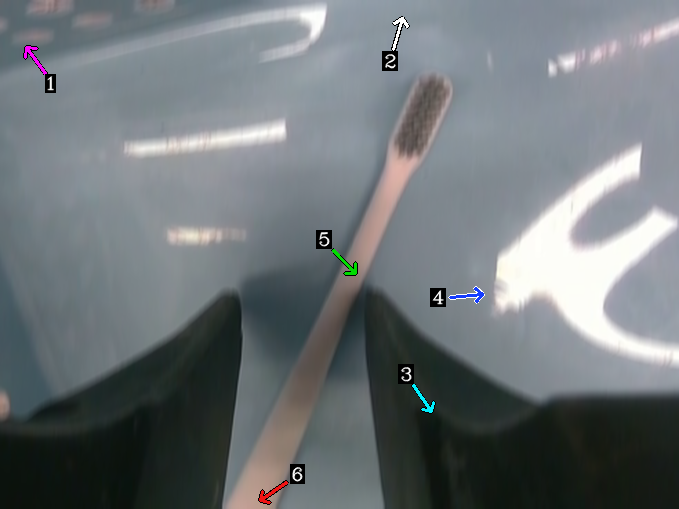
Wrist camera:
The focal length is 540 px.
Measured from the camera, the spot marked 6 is 174 millimeters away.
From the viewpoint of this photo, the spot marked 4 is 150 millimeters away.
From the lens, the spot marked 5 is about 151 millimeters away.
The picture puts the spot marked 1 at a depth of 126 millimeters.
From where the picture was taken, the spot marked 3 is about 68 millimeters away.
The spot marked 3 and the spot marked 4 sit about 87 millimeters from each other.
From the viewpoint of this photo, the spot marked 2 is 130 millimeters away.
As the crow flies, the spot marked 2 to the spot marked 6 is 149 millimeters.
